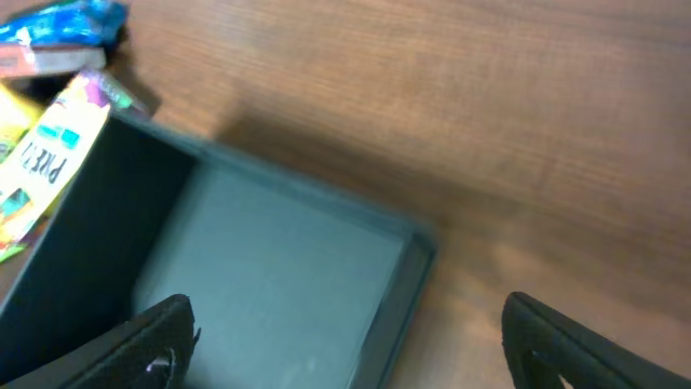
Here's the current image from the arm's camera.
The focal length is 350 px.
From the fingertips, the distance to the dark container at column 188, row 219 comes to 203 mm.
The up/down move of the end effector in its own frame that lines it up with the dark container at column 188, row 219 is 56 mm down.
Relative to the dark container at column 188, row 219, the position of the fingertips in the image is lower.
